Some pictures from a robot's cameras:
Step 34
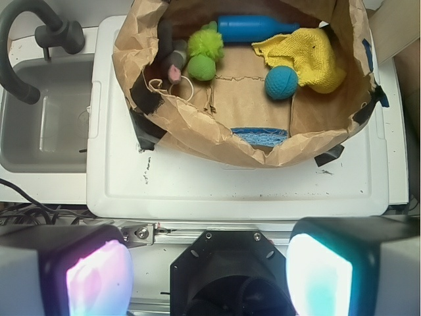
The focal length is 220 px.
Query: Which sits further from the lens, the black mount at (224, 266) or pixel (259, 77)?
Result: The farther one is pixel (259, 77).
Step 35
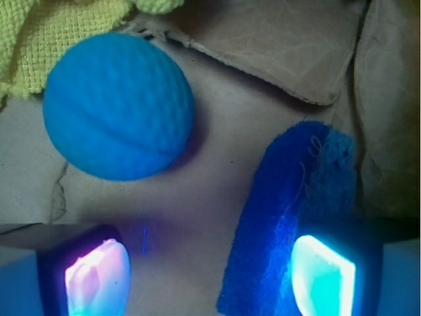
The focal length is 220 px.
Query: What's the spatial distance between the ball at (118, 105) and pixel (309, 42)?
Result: 7.1cm or so.
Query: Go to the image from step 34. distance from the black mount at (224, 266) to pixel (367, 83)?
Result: About 21.4cm.
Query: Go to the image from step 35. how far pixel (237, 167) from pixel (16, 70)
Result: Close to 8.6cm.
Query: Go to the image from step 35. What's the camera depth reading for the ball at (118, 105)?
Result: About 5.5cm from the camera.
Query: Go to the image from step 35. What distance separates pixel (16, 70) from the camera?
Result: About 6.9cm.
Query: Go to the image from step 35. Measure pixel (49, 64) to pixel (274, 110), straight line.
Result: approx 8.2cm
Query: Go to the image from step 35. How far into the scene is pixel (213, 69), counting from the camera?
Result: I'd say 8.1cm.
